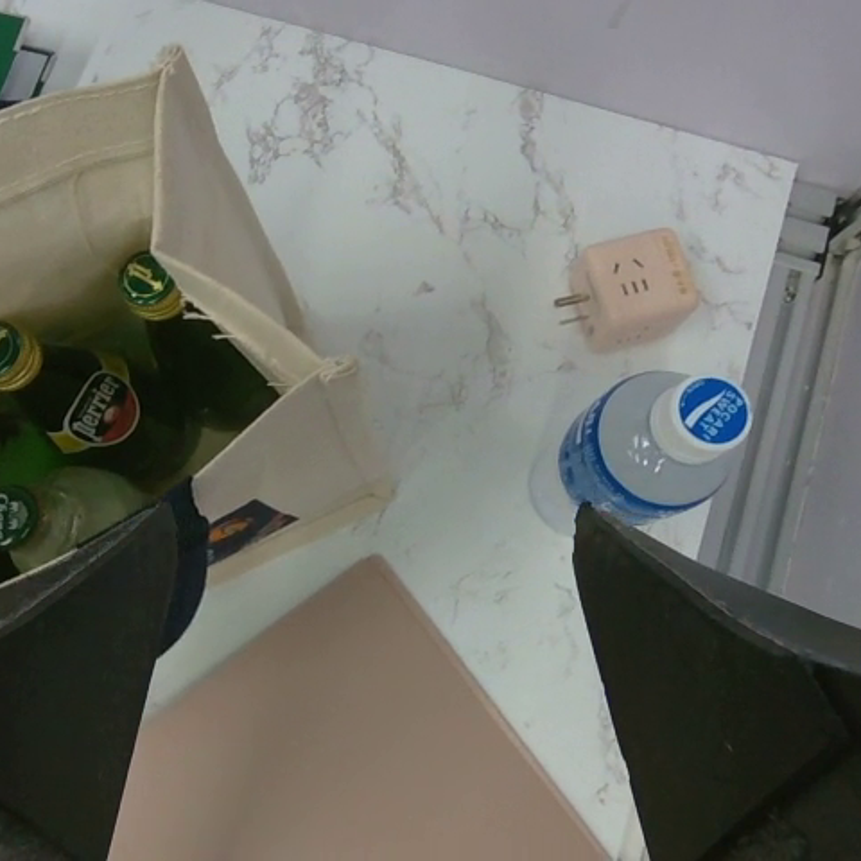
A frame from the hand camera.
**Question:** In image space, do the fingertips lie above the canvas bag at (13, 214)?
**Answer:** No

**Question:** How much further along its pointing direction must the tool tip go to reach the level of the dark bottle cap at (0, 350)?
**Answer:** Around 0.132m

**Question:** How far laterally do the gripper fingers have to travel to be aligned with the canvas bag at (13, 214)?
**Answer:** 0.135m to the left

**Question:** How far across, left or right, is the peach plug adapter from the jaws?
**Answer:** 0.153m to the right

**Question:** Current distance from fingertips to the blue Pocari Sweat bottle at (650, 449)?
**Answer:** Around 0.170m

